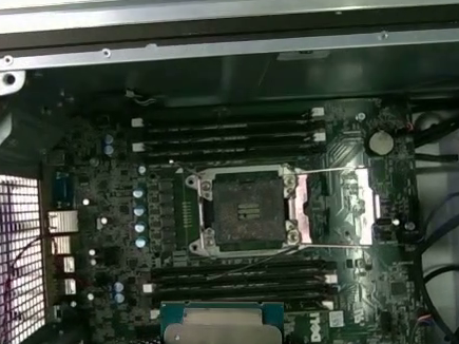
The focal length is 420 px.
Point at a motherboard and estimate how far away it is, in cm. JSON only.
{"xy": [282, 203], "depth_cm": 35.0}
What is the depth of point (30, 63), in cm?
20.9
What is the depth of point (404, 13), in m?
0.204
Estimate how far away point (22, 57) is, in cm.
20.9
